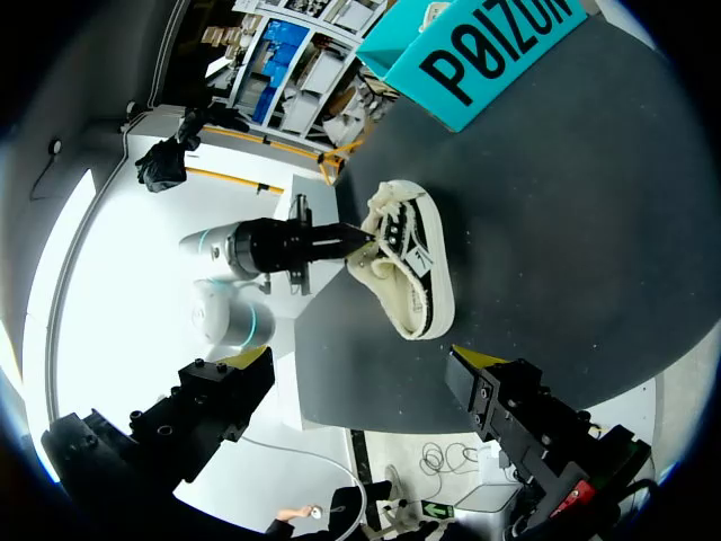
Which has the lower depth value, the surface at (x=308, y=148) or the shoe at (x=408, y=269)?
The shoe at (x=408, y=269) is the nearer one.

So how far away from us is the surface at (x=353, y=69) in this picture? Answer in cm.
Estimated at 191.7cm.

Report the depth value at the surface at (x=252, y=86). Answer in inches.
About 86.3in from the camera.

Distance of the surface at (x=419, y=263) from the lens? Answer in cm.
I'd estimate 28.1cm.

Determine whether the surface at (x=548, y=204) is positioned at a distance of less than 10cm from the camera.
No

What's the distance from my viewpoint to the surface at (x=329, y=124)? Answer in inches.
Estimated at 88.0in.

